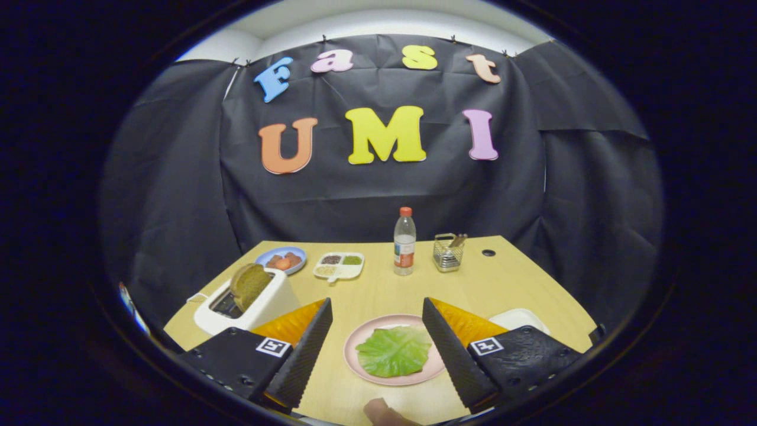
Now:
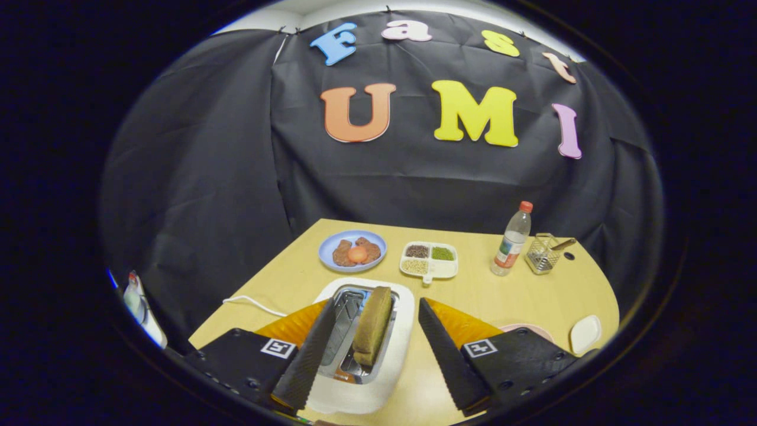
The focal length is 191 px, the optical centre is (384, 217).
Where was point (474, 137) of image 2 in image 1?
[383, 158]
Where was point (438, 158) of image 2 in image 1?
[354, 180]
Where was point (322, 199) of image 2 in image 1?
[263, 224]
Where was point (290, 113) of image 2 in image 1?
[234, 149]
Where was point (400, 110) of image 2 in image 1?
[320, 141]
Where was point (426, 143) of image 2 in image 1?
[342, 168]
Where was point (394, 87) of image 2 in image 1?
[315, 121]
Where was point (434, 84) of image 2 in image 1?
[347, 114]
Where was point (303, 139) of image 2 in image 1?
[245, 172]
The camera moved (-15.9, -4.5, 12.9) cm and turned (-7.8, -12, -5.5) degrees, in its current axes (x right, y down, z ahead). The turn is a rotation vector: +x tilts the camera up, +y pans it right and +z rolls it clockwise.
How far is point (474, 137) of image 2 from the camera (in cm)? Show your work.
Match in image 1: (383, 158)
Lens distortion: too large to triangulate
Depth ≈ 63.0 cm
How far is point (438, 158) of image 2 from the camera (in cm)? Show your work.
Match in image 1: (354, 180)
Lens distortion: too large to triangulate
Depth ≈ 69.3 cm
